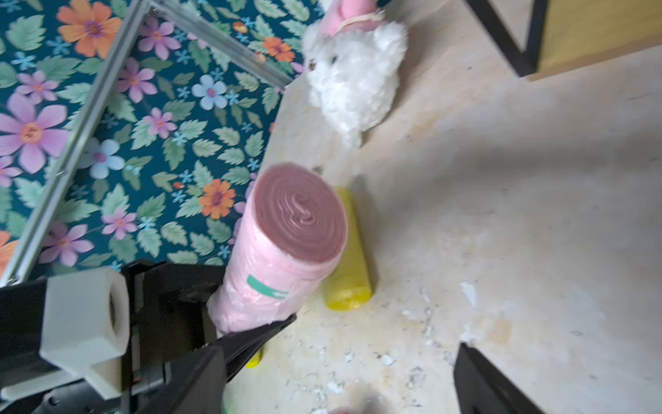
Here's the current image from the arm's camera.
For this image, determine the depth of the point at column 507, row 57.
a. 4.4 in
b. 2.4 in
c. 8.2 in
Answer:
c
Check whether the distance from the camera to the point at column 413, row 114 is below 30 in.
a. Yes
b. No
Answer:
a
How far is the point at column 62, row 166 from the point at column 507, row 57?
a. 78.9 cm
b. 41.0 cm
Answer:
a
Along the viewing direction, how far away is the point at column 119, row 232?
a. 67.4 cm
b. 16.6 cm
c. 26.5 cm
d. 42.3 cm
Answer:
a
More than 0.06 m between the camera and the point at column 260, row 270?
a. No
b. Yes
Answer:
b
